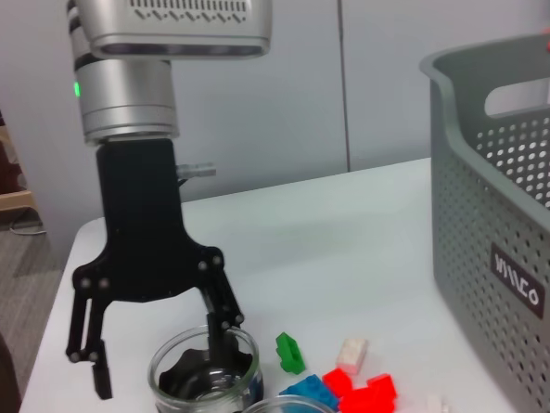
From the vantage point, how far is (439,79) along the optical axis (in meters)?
0.38

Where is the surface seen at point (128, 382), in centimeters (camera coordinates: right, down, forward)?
(-11.5, 13.9, 44.7)

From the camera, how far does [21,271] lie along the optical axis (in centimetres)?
205.6

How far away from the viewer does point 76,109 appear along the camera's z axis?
0.66 meters

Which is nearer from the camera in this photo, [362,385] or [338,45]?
[362,385]

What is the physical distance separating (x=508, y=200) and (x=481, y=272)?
0.08 metres

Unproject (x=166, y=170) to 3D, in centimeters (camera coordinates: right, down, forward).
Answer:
(-6.4, -2.2, 33.5)

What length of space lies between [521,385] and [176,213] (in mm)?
237

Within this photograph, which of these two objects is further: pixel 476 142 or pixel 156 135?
pixel 476 142

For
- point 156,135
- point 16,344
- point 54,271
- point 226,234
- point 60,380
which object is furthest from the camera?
point 54,271

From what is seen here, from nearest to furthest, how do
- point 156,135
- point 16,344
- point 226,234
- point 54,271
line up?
point 156,135, point 226,234, point 16,344, point 54,271

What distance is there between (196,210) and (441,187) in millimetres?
340

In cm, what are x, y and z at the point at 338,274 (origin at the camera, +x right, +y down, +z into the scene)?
(6.0, 6.4, 53.0)

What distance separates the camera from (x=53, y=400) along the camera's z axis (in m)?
0.44

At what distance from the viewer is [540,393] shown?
1.080ft

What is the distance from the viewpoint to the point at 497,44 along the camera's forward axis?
0.44m

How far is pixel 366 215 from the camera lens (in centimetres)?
61.5

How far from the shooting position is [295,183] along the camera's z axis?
0.71 m

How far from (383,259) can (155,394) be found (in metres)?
0.26

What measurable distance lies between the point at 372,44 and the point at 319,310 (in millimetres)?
341

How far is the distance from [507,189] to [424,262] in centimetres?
22.6

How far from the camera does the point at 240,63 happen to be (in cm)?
65.5

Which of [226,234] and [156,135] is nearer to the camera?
[156,135]
